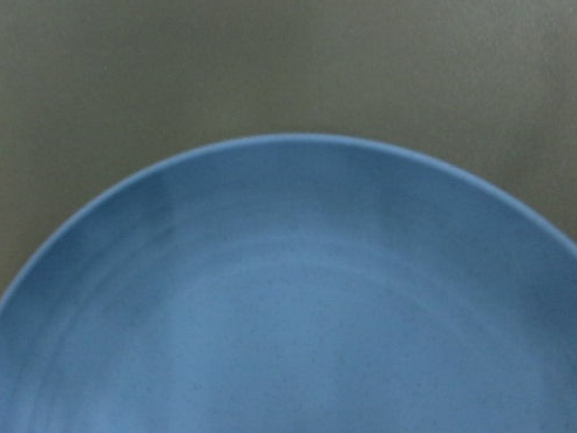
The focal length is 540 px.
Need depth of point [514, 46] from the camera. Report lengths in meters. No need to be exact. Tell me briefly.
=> In camera coordinates, point [514, 46] has a depth of 0.19m.
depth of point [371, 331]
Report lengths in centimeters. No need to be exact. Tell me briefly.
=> From the lens, point [371, 331] is about 18cm away.
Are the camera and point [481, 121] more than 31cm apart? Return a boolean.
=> False
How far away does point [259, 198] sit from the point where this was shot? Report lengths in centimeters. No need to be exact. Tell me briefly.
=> The camera is separated from point [259, 198] by 18cm.
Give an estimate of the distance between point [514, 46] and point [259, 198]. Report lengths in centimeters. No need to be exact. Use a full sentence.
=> A straight line from point [514, 46] to point [259, 198] would be 10cm long.
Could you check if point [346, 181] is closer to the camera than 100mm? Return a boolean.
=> False
